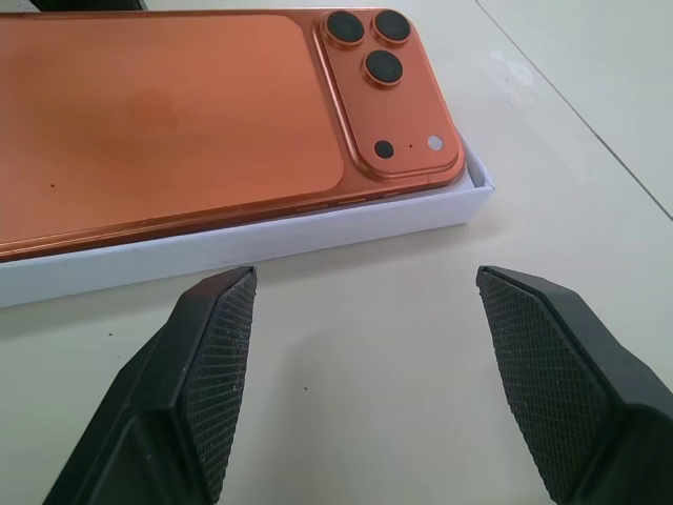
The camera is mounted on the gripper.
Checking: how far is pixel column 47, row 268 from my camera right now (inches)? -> Approx. 4.4in.
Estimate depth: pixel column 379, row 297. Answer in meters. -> Approx. 0.144m.
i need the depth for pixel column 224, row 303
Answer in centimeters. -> Approx. 7.6cm.
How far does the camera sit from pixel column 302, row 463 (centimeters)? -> Approx. 10.3cm.
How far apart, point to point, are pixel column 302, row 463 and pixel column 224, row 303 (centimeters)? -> Approx. 5.3cm.
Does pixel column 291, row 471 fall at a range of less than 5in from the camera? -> Yes.
